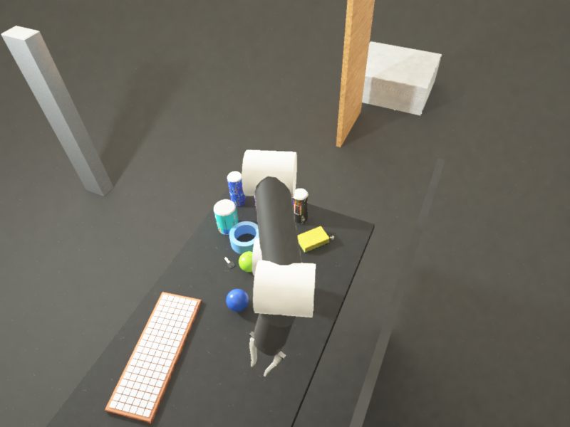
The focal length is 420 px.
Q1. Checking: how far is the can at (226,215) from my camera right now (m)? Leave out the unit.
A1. 1.39

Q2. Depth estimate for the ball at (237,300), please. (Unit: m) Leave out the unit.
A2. 1.23

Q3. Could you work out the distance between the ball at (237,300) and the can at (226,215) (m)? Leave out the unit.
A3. 0.30

